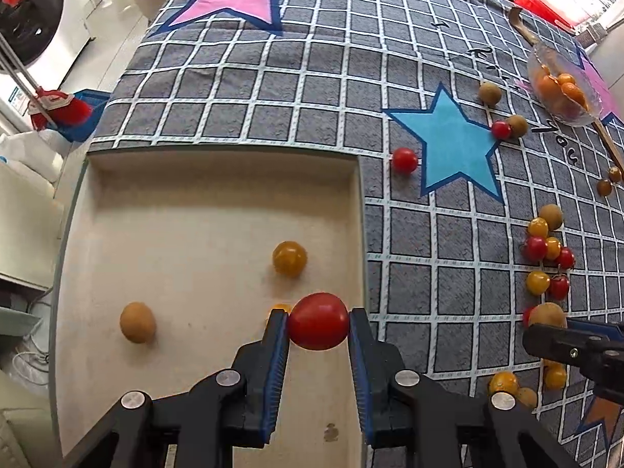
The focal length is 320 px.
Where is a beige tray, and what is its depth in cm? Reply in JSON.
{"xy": [180, 230], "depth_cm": 21.3}
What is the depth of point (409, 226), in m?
0.235
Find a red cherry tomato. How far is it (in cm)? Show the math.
Position in the image: (316, 320)
Edges: (287, 321), (349, 321)
Apparent size = 349 - 287 = 62 px
Physical size ~ 2.3 cm
Depth = focal length * physical size / apparent size = 320 * 2.3 / 62 = 11.9 cm
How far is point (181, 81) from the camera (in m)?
0.255
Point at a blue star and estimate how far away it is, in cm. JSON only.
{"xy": [459, 147], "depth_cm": 26.4}
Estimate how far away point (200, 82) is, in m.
0.257
